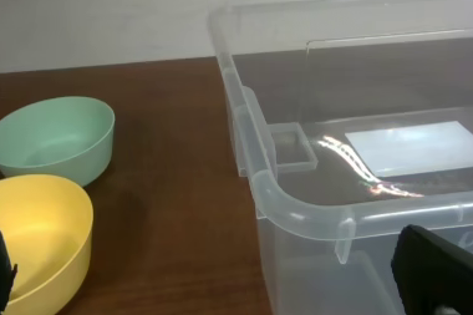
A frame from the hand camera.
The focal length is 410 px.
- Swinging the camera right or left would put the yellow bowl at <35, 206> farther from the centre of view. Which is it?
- Right
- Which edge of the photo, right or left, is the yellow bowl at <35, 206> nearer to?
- Left
